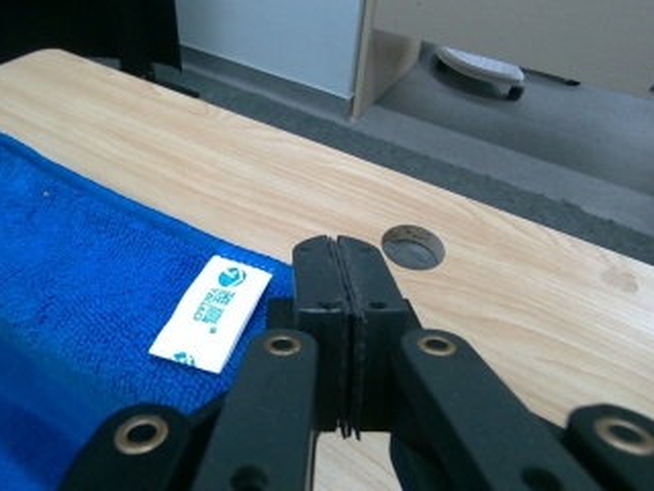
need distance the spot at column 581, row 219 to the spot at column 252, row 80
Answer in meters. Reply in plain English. Estimated: 1.23 meters.
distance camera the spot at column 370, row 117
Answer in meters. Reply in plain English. I'd say 1.61 meters.
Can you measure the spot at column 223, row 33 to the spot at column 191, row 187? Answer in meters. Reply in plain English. About 1.50 meters apart.
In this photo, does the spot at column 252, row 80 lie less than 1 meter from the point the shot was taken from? nope
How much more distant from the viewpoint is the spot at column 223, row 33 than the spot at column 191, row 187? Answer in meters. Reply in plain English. 1.27 meters, approximately.
